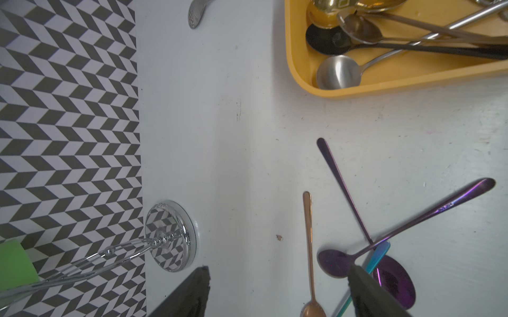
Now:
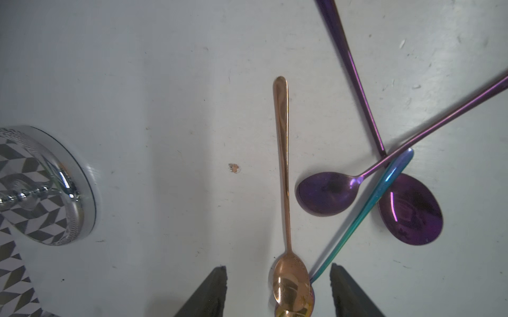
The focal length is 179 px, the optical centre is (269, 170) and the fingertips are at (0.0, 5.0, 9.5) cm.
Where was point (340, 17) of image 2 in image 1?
[338, 165]
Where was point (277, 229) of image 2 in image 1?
[305, 282]
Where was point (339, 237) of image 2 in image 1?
[348, 296]
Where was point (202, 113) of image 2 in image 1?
[262, 204]
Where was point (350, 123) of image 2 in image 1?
[349, 220]
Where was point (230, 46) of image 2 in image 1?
[279, 174]
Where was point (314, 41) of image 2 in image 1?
[324, 175]
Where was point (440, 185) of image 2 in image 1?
[415, 266]
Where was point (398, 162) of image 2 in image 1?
[382, 248]
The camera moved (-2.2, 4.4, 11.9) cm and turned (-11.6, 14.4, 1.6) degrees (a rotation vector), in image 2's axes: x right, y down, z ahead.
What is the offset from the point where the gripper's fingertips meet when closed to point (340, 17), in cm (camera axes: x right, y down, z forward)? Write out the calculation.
Same point in image 1: (338, 165)
Lens distortion: small
Without the rotation = (338, 165) rotated by (11.6, -14.4, -1.6) degrees = (290, 128)
Parallax in y = 128 - 17 = 111 px
Pixels from centre = 128 - 170 = -42 px
Depth = (focal length * move down - pixels from centre * move ahead) / parallax = (179 * 4.4 - (-42) * 11.9) / 111 = (787.6 - (-499.8)) / 111 = 1287.4 / 111 = 11.6 cm
Right of the camera ≈ 4.6 cm
Down from the camera ≈ -9.3 cm
Offset = (right, down, depth) - fingertips = (4.6, -9.3, 11.6) - (0.0, 5.0, 9.5) = (4.6, -14.3, 2.1) cm
If I closed now, would that point be between the fingertips? no
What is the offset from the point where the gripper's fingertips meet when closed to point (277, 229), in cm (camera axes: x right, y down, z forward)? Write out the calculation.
Same point in image 1: (305, 282)
Lens distortion: small, but non-square pixels can throw off triangulation
Depth ≈ 18.7 cm
Right of the camera ≈ 0.8 cm
Down from the camera ≈ 5.8 cm
Offset = (right, down, depth) - fingertips = (0.8, 5.8, 18.7) - (0.0, 5.0, 9.5) = (0.8, 0.8, 9.2) cm
If I closed now, would that point be between the fingertips? no
